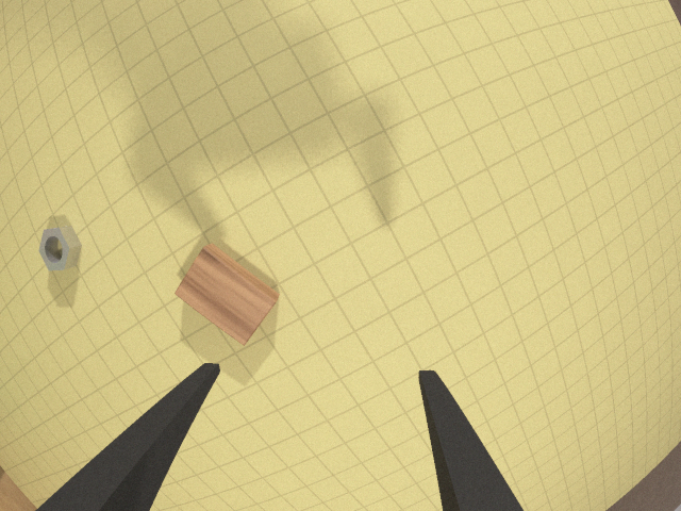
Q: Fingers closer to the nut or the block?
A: Go with the block.
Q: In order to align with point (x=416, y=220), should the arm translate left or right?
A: That's right.
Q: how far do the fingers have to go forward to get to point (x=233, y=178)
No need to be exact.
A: About 10 centimeters.
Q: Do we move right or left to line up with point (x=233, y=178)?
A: I'm going with left.
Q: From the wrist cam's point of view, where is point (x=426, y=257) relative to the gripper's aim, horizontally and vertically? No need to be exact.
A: Roughly 6 centimeters right and 2 centimeters up.
